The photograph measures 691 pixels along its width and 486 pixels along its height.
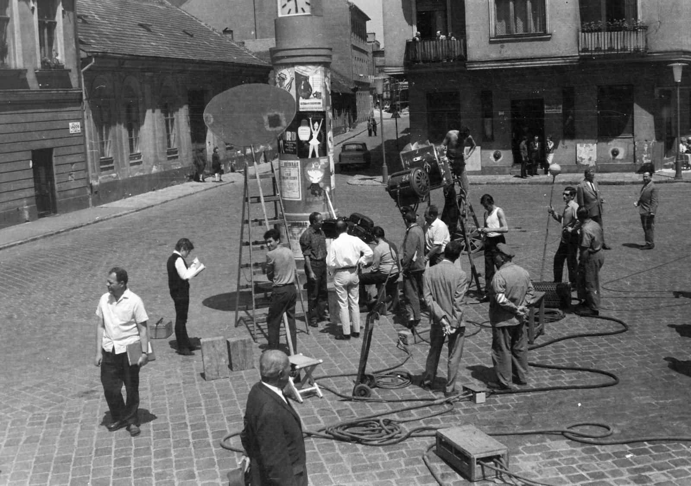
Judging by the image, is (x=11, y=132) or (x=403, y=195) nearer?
(x=403, y=195)

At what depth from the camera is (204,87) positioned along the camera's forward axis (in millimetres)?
38750

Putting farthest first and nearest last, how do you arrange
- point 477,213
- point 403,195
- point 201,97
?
point 201,97
point 477,213
point 403,195

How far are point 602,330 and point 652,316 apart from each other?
122 centimetres

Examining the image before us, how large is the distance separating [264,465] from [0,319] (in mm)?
10098

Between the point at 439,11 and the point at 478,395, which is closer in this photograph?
the point at 478,395

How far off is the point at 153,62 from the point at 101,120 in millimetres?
4401

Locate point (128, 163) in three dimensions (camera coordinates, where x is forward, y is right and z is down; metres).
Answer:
(32.31, -8.45, -3.09)

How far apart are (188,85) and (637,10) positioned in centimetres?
1920

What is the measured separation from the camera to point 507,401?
31.4 ft

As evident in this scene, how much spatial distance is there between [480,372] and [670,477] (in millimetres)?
3443

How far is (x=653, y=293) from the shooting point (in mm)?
14383

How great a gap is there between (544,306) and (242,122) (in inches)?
217

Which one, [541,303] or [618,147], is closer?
[541,303]

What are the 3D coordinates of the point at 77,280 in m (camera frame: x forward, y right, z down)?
(17.19, -5.55, 0.77)

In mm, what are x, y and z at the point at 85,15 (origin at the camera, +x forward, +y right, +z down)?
(32125, -10031, -8772)

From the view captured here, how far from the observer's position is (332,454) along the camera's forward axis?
823 cm

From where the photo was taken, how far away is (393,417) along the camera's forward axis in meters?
9.20

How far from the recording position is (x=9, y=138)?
24953mm

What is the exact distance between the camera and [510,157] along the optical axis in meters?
35.1

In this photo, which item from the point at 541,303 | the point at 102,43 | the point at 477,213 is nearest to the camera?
the point at 541,303

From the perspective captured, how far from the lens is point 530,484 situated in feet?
24.2

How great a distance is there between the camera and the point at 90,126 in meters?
29.4
